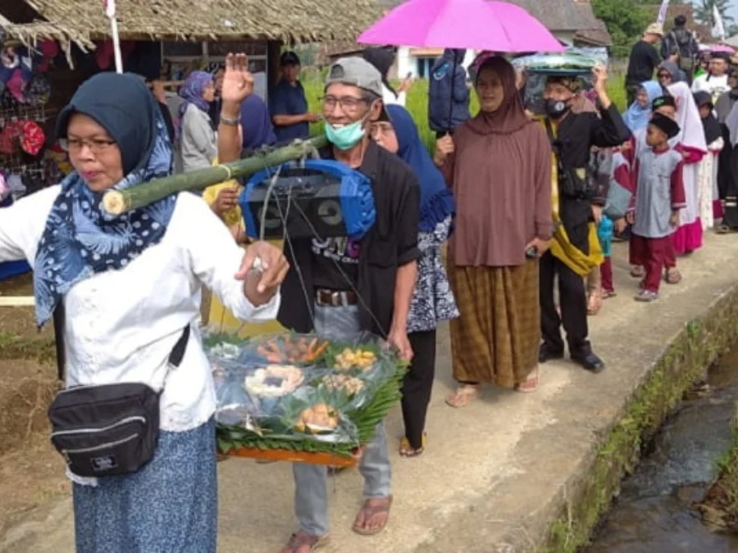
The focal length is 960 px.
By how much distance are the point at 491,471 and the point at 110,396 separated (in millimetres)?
2215

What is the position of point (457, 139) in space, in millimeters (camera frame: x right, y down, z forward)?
(415, -639, 4507)

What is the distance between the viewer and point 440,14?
422cm

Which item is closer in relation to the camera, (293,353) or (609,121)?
(293,353)

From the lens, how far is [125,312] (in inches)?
85.8

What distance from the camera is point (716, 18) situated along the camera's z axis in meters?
15.4

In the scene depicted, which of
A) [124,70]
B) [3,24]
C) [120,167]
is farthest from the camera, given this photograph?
[124,70]

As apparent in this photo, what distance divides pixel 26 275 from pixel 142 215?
5.51 m

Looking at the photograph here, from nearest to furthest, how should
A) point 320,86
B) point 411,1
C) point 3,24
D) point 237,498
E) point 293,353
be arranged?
point 293,353
point 237,498
point 411,1
point 3,24
point 320,86

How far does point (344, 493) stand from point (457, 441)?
2.34 feet

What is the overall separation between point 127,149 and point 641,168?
545 centimetres

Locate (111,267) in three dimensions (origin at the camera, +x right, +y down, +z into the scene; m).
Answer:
(-0.59, -0.02, 2.18)

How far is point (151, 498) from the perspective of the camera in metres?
2.28

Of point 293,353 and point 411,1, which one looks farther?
point 411,1

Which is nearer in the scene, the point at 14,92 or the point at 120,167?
the point at 120,167

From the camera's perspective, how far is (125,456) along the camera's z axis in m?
2.17

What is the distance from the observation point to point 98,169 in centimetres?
213

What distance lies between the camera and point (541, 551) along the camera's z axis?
358 cm

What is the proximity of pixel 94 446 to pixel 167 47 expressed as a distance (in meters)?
7.15

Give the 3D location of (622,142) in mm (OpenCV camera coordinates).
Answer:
(1336, -709, 5120)

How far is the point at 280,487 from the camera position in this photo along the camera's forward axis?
3921 millimetres

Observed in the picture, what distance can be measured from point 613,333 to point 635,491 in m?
1.42

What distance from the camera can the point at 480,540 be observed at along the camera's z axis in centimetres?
345
